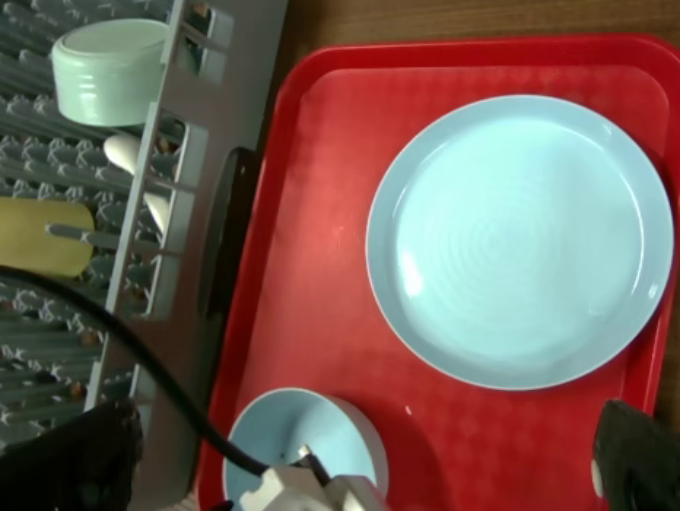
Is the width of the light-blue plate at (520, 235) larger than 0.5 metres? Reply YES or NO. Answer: NO.
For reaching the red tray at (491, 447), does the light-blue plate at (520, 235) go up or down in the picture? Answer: down
